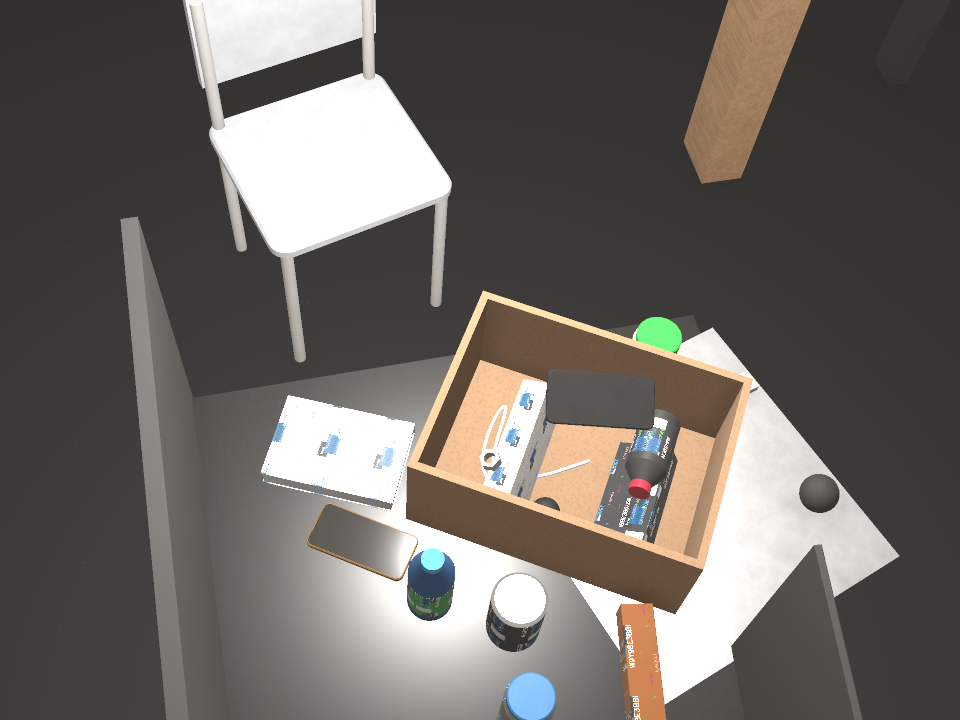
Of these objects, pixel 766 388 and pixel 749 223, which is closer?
pixel 766 388

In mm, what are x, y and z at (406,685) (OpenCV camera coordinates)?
(-97, 430, 1499)

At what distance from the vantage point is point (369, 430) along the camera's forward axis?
5.448 feet

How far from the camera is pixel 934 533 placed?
268.6 cm

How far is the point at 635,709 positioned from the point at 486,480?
0.35 m

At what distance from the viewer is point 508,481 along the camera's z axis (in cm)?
153.6

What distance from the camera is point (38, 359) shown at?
2.77 m

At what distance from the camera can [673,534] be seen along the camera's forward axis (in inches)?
64.25

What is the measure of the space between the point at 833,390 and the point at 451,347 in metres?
0.97

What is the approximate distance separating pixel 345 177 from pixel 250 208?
0.733 feet

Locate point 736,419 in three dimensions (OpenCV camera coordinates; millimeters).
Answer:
(349, 81, 1545)

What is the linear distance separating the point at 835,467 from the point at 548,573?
4.591ft

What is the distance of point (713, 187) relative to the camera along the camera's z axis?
3.21 m

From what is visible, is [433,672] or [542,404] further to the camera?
[542,404]

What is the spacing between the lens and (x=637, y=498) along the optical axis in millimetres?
1596

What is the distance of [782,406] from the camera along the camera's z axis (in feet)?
9.33

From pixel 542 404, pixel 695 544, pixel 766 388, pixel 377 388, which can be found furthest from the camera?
pixel 766 388
